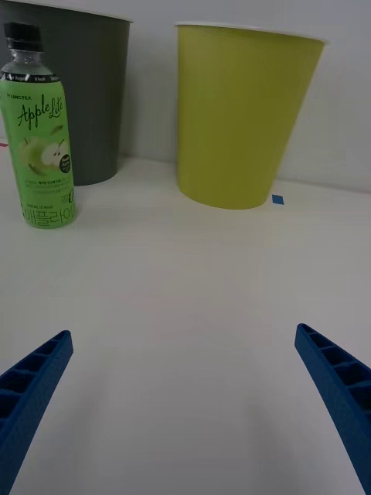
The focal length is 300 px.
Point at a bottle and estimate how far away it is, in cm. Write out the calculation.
Location: (40, 135)
Edge pixels: (27, 51), (45, 228)
Size in the image = sqrt((45 - 27)^2 + (228 - 51)^2) = 178 px
Actual size: about 18.4 cm
Depth = focal length * actual size / size in the image = 300 * 18.4 / 178 = 31.0 cm
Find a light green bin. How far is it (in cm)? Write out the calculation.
Location: (242, 117)
Edge pixels: (224, 208), (251, 29)
Size in the image = sqrt((251 - 224)^2 + (208 - 29)^2) = 181 px
Actual size: about 22.8 cm
Depth = focal length * actual size / size in the image = 300 * 22.8 / 181 = 37.8 cm
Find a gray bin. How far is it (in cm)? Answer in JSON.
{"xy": [93, 93], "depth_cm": 41.8}
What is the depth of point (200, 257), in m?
0.357
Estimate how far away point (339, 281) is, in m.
0.348
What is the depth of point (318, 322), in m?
0.289
